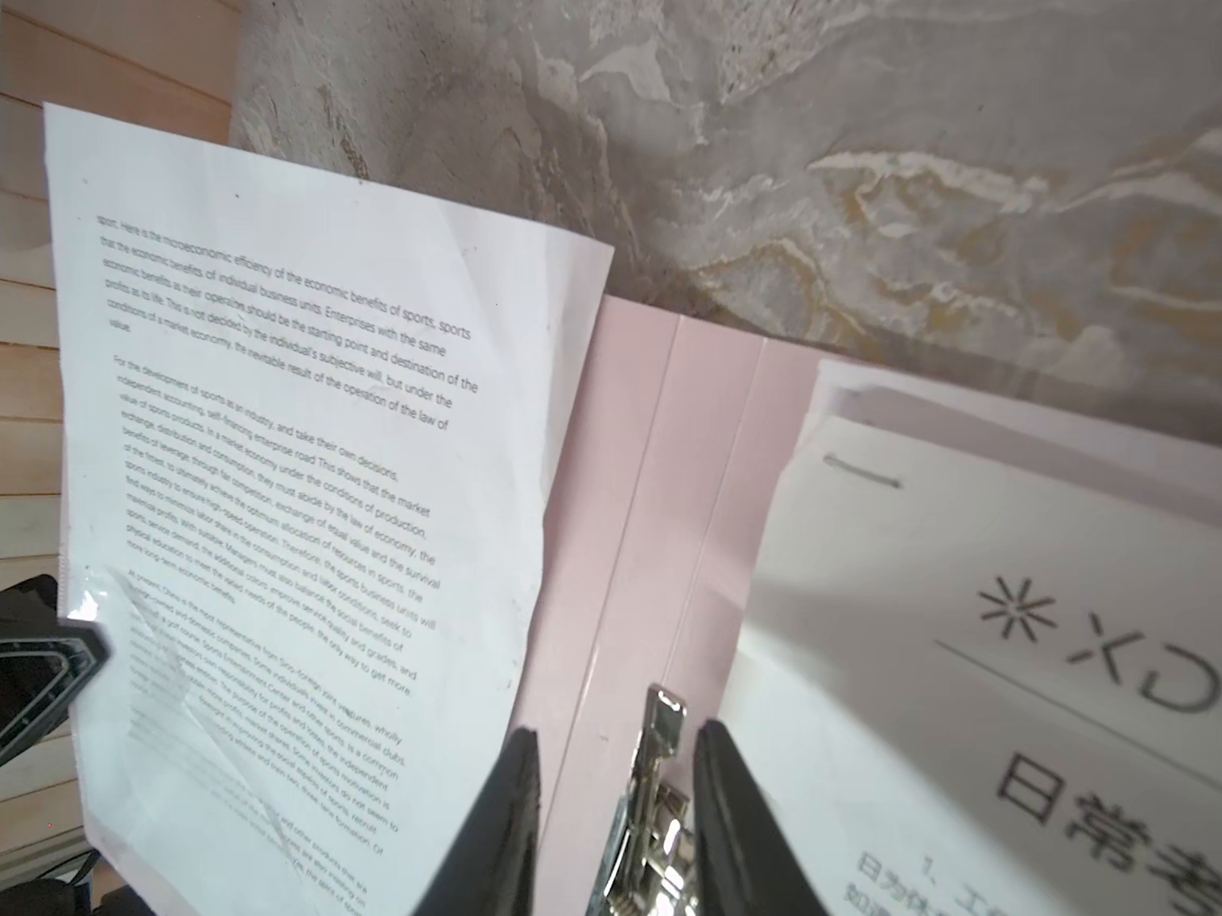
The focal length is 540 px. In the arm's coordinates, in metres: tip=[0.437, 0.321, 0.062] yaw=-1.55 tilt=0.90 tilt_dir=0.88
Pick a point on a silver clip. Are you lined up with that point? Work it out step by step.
Silver clip: at (650, 780)
Going straight down, the gripper lands at: (714, 695)
Gap right in the image ≈ -0.018 m
Gap up in the image ≈ -0.023 m
Image right, in the arm's axes = (cos(yaw), sin(yaw)) = (cos(-1.55), sin(-1.55)) = (0.021, -1.000)
Image up, in the arm's axes = (-sin(yaw), cos(yaw)) = (1.000, 0.021)
Move = gap right × image right + gap up × image up = -0.018 × (0.021, -1.000) + (-0.023) × (1.000, 0.021) = (-0.023, 0.018) m
Goal = tip + move = (0.437, 0.321) + (-0.023, 0.018) = (0.414, 0.339) m
Distance to move = √((-0.023)² + 0.018²) = 0.029 m
Lined up (within 0.02 m)? 0.029 ≥ 0.02, so no
